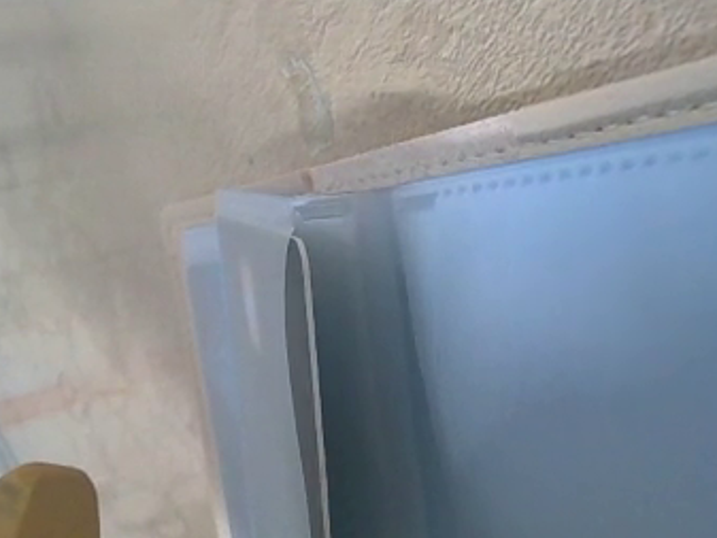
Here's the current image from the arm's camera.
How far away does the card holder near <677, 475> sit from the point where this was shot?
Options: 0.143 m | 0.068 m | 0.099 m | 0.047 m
0.068 m

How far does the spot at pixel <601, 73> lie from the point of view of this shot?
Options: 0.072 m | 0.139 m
0.072 m

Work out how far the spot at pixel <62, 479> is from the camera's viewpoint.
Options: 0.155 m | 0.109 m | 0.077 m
0.109 m

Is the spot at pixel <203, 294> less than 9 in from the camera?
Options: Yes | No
Yes

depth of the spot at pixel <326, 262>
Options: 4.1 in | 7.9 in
4.1 in

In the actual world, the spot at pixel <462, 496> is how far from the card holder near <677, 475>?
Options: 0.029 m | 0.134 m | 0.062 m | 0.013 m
0.029 m

